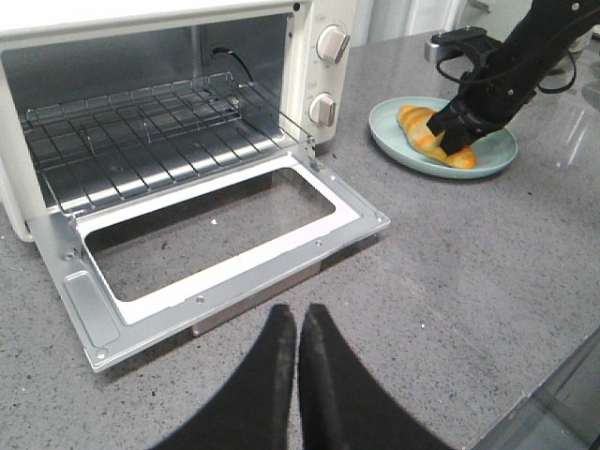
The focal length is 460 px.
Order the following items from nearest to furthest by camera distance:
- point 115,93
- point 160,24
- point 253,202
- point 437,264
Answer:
point 160,24 < point 437,264 < point 253,202 < point 115,93

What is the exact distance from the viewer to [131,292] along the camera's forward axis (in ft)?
1.300

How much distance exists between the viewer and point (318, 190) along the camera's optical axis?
49.0cm

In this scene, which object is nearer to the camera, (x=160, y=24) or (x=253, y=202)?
(x=160, y=24)

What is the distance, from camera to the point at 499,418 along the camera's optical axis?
1.130 ft

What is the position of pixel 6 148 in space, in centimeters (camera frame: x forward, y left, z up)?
(34.4, 21.7, 4.3)

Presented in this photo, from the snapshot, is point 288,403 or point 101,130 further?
point 101,130

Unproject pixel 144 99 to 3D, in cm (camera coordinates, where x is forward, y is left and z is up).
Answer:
(56.2, 18.8, 12.9)

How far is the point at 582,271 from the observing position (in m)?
0.477

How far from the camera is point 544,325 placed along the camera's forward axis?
0.416 metres

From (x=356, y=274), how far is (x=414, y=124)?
27.9cm

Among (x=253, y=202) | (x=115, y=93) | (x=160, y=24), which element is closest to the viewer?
(x=160, y=24)

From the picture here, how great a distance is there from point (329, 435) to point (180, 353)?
32.0cm

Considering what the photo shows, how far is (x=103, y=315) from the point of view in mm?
335

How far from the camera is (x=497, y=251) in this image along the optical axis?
19.16 inches

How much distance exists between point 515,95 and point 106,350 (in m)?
0.464

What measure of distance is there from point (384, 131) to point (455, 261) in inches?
9.64

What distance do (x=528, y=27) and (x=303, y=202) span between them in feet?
0.937

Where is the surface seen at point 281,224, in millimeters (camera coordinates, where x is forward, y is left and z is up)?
(482, 20, -19)

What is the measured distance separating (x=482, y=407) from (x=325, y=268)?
17.1 centimetres

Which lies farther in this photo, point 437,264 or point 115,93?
point 115,93

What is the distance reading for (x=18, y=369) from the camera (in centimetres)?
33.4

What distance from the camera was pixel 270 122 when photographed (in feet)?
1.821
